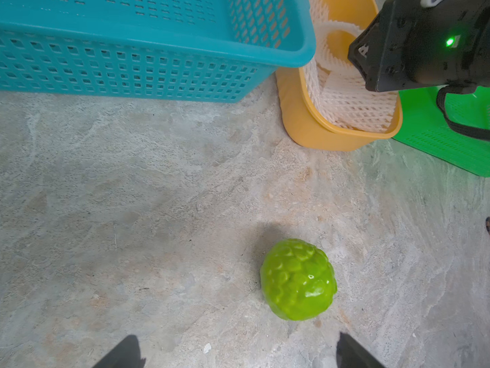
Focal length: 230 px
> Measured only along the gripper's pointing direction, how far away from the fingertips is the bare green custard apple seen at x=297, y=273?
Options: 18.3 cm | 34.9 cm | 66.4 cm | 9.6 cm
9.6 cm
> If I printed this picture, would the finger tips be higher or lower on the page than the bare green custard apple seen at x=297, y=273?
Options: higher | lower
lower
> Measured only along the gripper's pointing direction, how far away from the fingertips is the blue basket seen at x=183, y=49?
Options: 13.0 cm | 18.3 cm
13.0 cm
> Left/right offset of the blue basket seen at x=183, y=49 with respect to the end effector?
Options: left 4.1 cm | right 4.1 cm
left 4.1 cm
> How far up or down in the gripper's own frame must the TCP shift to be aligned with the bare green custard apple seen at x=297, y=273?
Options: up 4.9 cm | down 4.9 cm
down 4.9 cm
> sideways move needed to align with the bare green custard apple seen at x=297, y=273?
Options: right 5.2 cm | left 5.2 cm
right 5.2 cm
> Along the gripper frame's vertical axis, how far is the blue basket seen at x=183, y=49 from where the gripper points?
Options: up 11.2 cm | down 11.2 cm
up 11.2 cm
